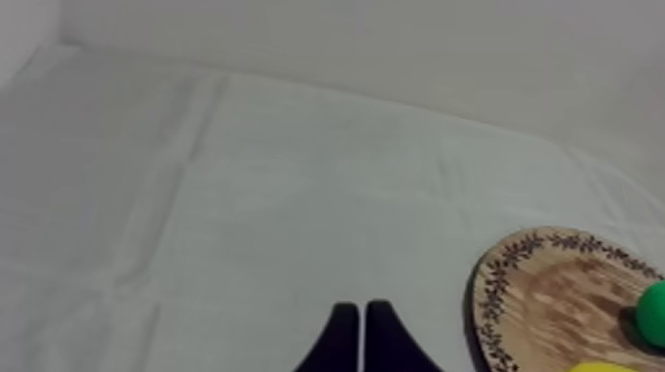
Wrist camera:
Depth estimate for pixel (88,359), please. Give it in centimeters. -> Approximately 27.9 centimeters.
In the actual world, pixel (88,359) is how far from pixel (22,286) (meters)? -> 0.083 meters
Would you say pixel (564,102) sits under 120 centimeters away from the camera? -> yes
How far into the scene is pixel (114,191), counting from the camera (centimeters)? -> Looks like 41.4 centimeters.
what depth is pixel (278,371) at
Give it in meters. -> It's 0.310 meters away.
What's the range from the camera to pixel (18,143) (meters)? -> Close to 0.435 meters.
